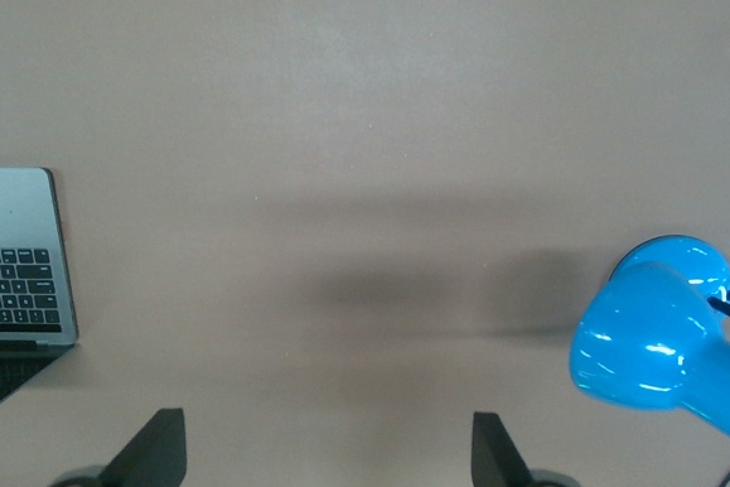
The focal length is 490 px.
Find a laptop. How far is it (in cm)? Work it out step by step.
Position in the image: (17, 312)
Edge pixels: (18, 168), (18, 386)
Span in pixels = 386 - 168 = 218 px
Real span ≈ 23.4 cm
Depth = focal length * real span / span in pixels = 490 * 23.4 / 218 = 52.6 cm
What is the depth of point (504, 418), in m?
0.604
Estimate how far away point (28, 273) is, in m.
0.558
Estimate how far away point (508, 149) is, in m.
0.524
